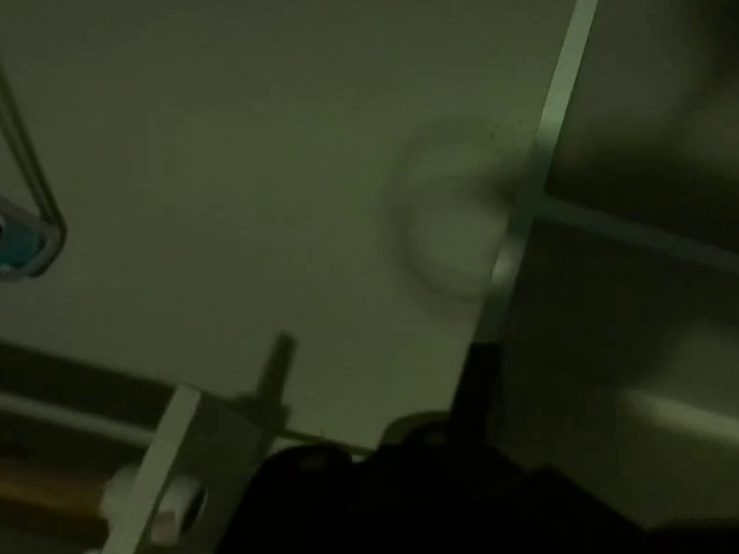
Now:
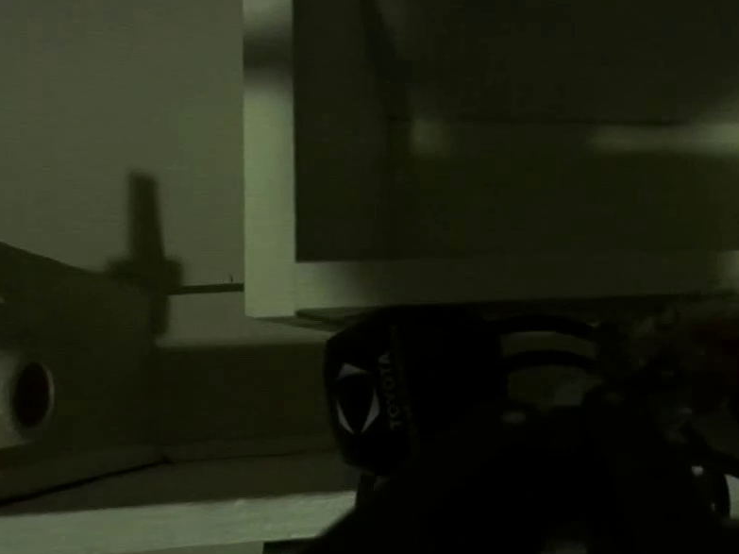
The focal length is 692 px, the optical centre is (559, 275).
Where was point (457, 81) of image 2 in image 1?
[541, 344]
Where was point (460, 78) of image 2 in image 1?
[544, 343]
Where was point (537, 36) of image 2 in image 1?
[609, 341]
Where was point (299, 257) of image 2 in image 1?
hidden
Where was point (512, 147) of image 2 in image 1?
[565, 393]
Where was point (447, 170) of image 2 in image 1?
[511, 397]
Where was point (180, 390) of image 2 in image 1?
hidden
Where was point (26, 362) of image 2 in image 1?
[201, 487]
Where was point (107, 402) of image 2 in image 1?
[214, 517]
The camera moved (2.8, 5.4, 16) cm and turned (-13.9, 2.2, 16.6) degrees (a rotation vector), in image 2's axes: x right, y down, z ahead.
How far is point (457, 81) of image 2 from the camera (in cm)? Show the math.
In image 1: (541, 344)
Lens distortion: small
With the camera's turn undone = (541, 344) rotated by (13.9, -2.2, -16.6) degrees = (511, 184)
Parallax in y = 184 - 81 = 103 px
Pixels from centre = 184 - 275 = -91 px
Depth = (focal length × move down - pixels from centre × move ahead) / parallax = (692 × 5.4 - (-91) × 16) / 103 = (3736.8 - (-1456)) / 103 = 5192.8 / 103 = 50.4 cm
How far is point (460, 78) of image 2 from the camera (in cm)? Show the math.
In image 1: (544, 343)
Lens distortion: small
With the camera's turn undone = (544, 343) rotated by (13.9, -2.2, -16.6) degrees = (513, 182)
Parallax in y = 182 - 78 = 104 px
Pixels from centre = 182 - 275 = -93 px
Depth = (focal length × move down - pixels from centre × move ahead) / parallax = (692 × 5.4 - (-93) × 16) / 104 = (3736.8 - (-1488)) / 104 = 5224.8 / 104 = 50.2 cm
